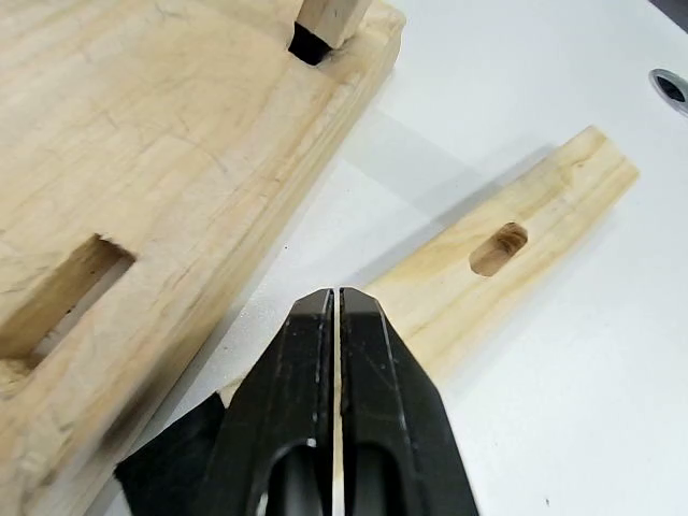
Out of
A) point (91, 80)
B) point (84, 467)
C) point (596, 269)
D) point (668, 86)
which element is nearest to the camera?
point (84, 467)

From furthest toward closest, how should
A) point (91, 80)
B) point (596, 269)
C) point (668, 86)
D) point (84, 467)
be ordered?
1. point (668, 86)
2. point (596, 269)
3. point (91, 80)
4. point (84, 467)

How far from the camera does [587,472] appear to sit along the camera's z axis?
4.49 inches

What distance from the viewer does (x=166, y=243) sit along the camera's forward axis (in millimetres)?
97

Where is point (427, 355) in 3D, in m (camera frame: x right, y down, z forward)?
(0.028, 0.024, 0.105)

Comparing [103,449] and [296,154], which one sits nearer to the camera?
[103,449]

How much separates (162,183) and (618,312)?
19.1 cm

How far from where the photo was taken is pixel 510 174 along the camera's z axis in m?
0.167

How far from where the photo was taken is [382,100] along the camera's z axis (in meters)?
0.172

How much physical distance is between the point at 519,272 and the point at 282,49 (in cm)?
13.4

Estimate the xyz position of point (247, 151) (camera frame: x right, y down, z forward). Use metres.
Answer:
(-0.032, -0.045, 0.115)

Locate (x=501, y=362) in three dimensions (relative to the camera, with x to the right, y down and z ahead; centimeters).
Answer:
(6.3, 3.2, 12.6)

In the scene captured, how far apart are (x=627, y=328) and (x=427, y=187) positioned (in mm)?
107

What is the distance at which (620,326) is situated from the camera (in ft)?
0.468

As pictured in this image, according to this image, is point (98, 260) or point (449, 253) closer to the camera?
point (98, 260)

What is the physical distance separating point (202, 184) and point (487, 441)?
0.130m

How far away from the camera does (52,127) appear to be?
4.20 inches

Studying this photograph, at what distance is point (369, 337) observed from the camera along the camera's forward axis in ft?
0.232

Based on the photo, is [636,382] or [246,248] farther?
[636,382]

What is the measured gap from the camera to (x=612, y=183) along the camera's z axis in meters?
0.152

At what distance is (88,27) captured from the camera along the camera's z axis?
126 millimetres

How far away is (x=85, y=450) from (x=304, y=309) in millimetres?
62

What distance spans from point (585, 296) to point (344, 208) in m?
0.114
